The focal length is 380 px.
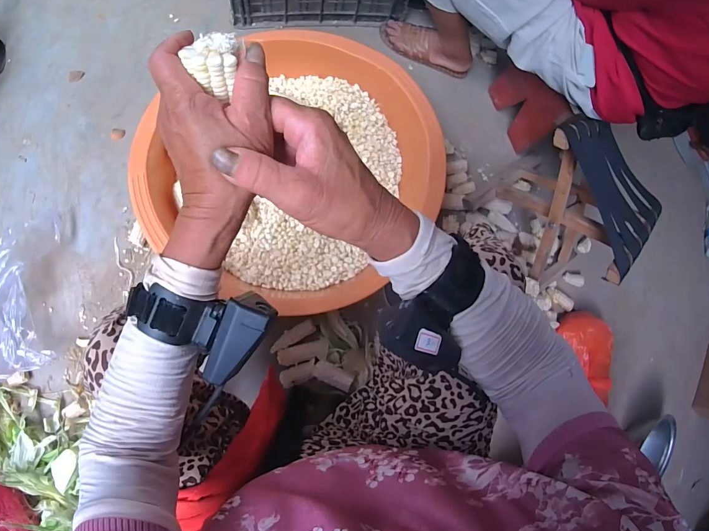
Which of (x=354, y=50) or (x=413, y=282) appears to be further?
(x=354, y=50)

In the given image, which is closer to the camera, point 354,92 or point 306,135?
point 306,135

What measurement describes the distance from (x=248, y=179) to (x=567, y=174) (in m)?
0.60

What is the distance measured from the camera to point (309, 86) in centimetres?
68.6

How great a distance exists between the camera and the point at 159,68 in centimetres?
19.2

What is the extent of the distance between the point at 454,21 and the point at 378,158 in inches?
14.35

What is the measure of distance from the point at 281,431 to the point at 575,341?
0.69 meters

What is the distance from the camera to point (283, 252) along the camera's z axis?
0.62 m

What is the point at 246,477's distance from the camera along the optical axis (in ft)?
1.11

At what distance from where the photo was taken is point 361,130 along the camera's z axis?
2.264ft

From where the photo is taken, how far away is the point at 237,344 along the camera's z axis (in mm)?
248

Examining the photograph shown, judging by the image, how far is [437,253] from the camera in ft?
0.84

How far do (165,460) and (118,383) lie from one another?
76 millimetres

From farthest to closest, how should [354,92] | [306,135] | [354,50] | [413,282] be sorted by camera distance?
1. [354,92]
2. [354,50]
3. [413,282]
4. [306,135]

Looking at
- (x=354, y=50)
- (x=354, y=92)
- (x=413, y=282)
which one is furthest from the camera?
(x=354, y=92)

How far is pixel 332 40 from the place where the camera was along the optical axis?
594mm

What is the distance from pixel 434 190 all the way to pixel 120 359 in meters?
0.52

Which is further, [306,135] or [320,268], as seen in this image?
[320,268]

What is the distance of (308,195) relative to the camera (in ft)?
0.70

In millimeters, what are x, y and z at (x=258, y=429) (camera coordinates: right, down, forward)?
(-101, 188, 395)

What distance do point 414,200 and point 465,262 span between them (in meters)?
0.41

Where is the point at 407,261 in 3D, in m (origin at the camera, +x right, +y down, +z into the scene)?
(0.036, -0.003, 0.254)

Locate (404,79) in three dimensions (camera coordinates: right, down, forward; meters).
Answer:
(0.100, -0.317, 0.605)
